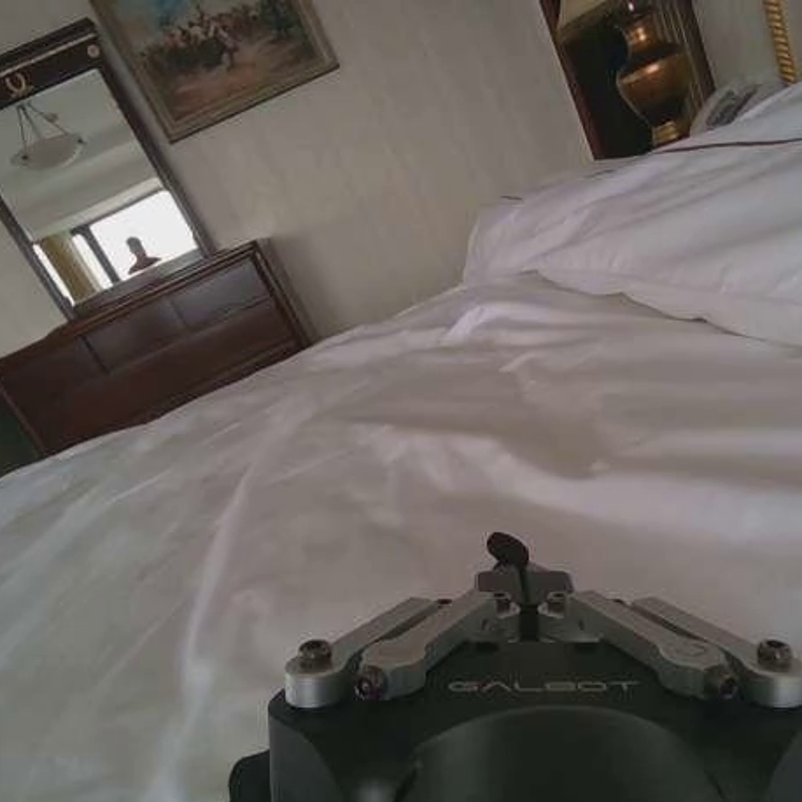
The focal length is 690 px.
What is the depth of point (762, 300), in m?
0.45
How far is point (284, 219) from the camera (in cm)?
309.5
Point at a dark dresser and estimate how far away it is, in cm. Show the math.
Pixel: (207, 324)
Edges: (14, 413), (282, 291)
Size in the image = √((282 - 14)² + (413 - 291)²) = 294 px
True size ≈ 113.2 cm
Distance = focal length × true size / size in the image = 690 × 113.2 / 294 = 265.7 cm
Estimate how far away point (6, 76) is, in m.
2.67
